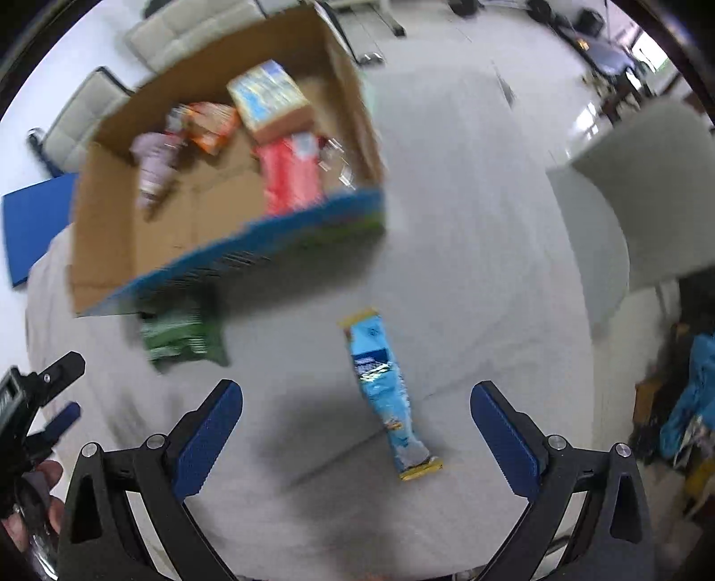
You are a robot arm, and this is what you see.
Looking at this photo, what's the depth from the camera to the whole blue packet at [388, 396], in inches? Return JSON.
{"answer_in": 8.9}

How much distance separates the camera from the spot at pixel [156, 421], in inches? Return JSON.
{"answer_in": 10.8}

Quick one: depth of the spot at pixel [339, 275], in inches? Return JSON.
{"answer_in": 10.0}

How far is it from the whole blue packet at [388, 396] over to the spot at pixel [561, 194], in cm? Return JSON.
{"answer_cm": 61.1}

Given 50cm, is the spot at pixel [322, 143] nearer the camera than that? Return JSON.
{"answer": true}

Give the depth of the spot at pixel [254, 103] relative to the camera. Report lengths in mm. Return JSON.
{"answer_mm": 212}

